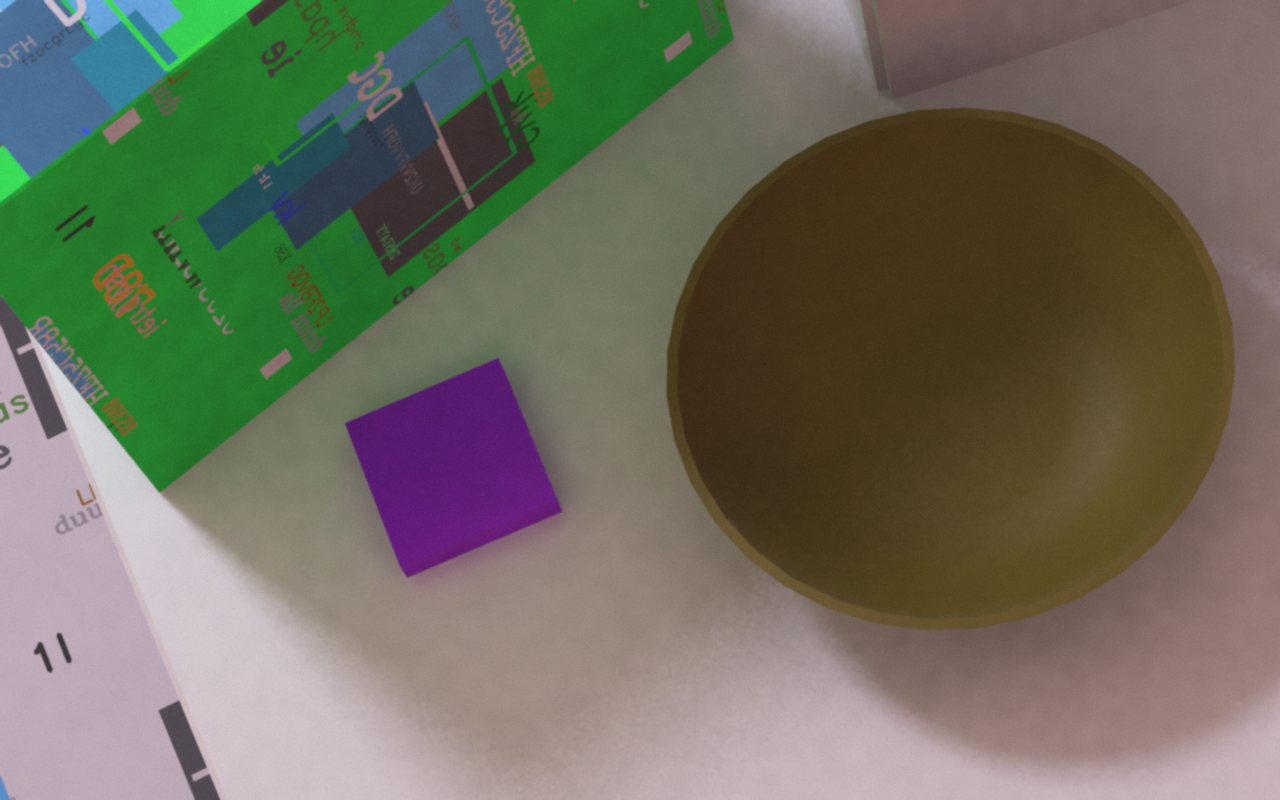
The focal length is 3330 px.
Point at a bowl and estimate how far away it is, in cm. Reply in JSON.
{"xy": [950, 368], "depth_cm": 92.9}
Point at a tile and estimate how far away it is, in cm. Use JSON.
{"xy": [452, 468], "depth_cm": 93.4}
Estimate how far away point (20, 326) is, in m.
1.910
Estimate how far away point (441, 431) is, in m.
0.939
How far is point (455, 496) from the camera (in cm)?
93.1
